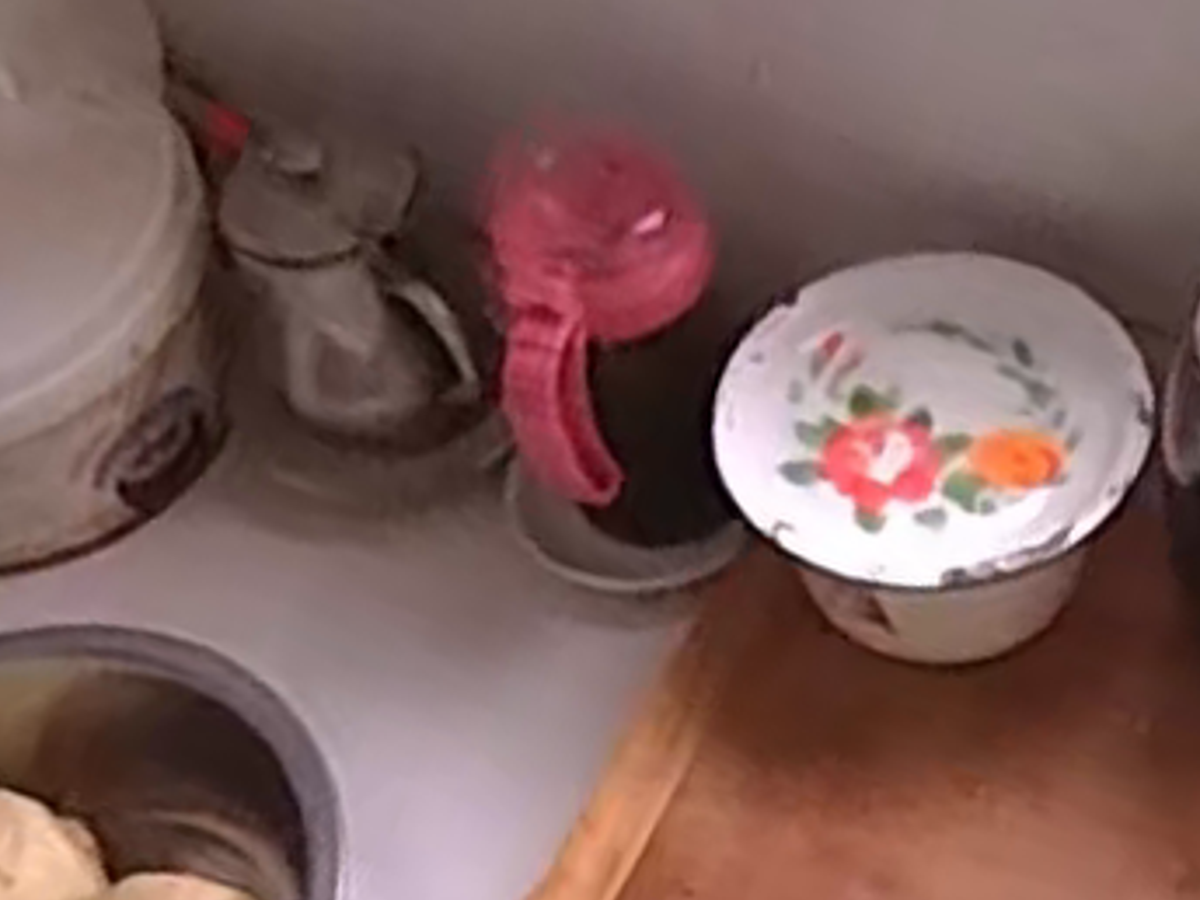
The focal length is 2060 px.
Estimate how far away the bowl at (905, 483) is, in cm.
73.9
